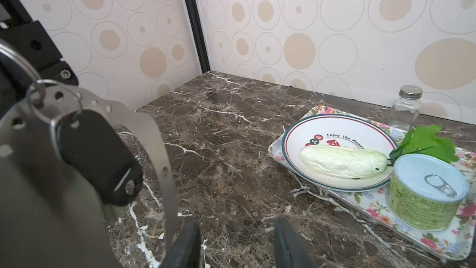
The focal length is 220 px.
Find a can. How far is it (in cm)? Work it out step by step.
Location: (428, 188)
Edges: (410, 225), (439, 159)
Span in pixels = √((439 − 410)² + (225 − 159)²) = 72 px
Actual span ≈ 9.1 cm
Distance from the camera = focal length × actual span ÷ span in pixels = 220 × 9.1 ÷ 72 = 27.8 cm
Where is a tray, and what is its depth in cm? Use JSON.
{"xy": [449, 244], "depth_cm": 26.6}
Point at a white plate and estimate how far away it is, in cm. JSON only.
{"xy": [330, 129], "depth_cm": 46.3}
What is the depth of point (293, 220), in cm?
32.6
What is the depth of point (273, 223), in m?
0.327
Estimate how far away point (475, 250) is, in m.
0.258
